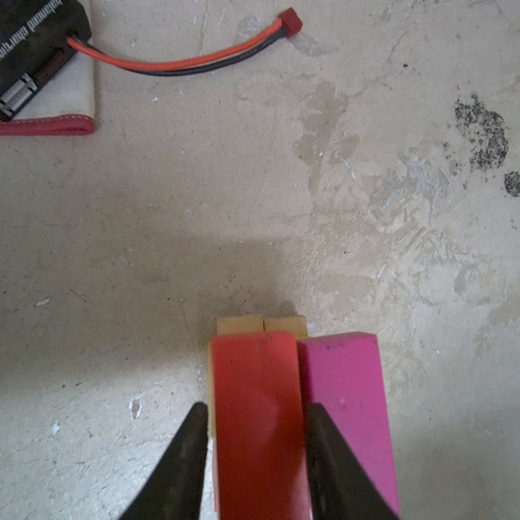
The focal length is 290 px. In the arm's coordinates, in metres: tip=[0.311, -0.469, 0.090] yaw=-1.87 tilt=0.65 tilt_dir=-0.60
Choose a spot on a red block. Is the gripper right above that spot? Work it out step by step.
Red block: at (255, 360)
Where the gripper would land: (254, 425)
Error right in the image ≈ -0.001 m
Error up in the image ≈ 0.020 m
Image right, in the arm's axes = (cos(yaw), sin(yaw)) = (cos(-1.87), sin(-1.87)) = (-0.295, -0.956)
Image up, in the arm's axes = (-sin(yaw), cos(yaw)) = (0.956, -0.295)
Move = error right × image right + error up × image up = -0.001 × (-0.295, -0.956) + 0.020 × (0.956, -0.295) = (0.019, -0.005) m
New position = tip + move = (0.311, -0.469) + (0.019, -0.005) = (0.330, -0.474) m
Distance to move = √(0.019² + (-0.005)²) = 0.01965 m
Lined up (within 0.02 m)? 0.01965 < 0.02, so yes
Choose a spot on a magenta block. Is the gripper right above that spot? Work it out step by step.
Magenta block: at (342, 382)
Where the gripper would land: (254, 425)
Error right in the image ≈ 0.032 m
Error up in the image ≈ 0.010 m
Image right, in the arm's axes = (cos(yaw), sin(yaw)) = (cos(-1.87), sin(-1.87)) = (-0.295, -0.956)
Image up, in the arm's axes = (-sin(yaw), cos(yaw)) = (0.956, -0.295)
Move = error right × image right + error up × image up = 0.032 × (-0.295, -0.956) + 0.010 × (0.956, -0.295) = (0.000, -0.034) m
New position = tip + move = (0.311, -0.469) + (0.000, -0.034) = (0.311, -0.503) m
Distance to move = √(0.000² + (-0.034)²) = 0.034 m
Lined up (within 0.02 m)? 0.034 ≥ 0.02, so no
